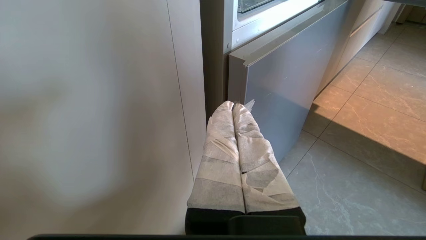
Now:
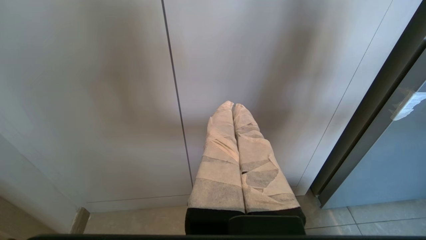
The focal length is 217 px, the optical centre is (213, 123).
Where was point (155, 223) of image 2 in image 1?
out of view
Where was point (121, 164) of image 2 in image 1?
out of view
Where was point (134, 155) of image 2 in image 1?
out of view
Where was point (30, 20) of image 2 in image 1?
out of view
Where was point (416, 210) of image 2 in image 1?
[339, 178]
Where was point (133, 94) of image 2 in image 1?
out of view
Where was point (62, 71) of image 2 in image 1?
out of view
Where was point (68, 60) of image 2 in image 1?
out of view
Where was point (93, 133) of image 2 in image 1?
out of view
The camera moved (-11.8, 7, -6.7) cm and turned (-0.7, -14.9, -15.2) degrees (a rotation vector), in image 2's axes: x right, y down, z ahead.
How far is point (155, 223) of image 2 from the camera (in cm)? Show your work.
Same point in image 1: out of view, so can't triangulate
Depth: about 93.4 cm
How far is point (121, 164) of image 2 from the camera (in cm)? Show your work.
Same point in image 1: out of view, so can't triangulate
Depth: about 69.6 cm
